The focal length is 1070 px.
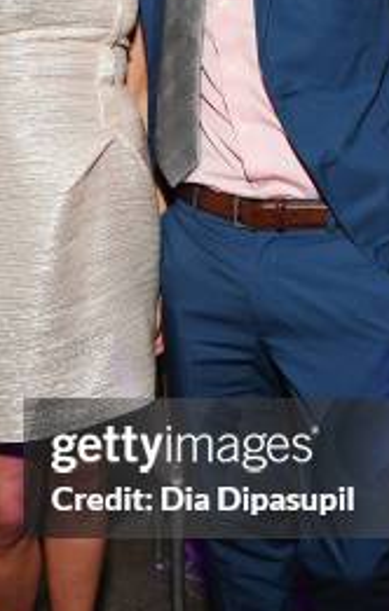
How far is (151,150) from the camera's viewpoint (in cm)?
159

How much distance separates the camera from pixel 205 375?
1604 mm

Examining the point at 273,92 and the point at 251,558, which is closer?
the point at 273,92

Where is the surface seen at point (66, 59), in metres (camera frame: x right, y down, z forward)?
(-0.17, -0.34, 1.43)

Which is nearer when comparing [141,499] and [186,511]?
[186,511]

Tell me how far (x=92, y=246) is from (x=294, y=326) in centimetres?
30

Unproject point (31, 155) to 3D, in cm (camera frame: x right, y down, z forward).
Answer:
(-22, -20, 141)

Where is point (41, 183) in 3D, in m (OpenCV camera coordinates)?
(-0.21, -0.16, 1.42)

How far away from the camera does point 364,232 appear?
4.64 ft

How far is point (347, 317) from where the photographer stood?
1.44 meters

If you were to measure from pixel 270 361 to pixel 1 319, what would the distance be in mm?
396

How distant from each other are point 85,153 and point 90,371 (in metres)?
0.32

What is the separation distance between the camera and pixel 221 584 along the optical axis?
1.69 meters

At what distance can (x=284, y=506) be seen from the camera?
1797mm

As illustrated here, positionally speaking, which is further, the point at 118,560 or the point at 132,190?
the point at 118,560

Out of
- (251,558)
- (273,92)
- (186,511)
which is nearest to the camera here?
(273,92)

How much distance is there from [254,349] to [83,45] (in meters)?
0.50

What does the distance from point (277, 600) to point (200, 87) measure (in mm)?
789

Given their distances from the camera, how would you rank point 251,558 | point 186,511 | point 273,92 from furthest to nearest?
point 186,511
point 251,558
point 273,92

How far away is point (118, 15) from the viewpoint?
4.86 feet

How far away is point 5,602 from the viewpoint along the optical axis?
1.72 m

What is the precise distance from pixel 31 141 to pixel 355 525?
0.69 metres

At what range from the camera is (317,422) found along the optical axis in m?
1.59
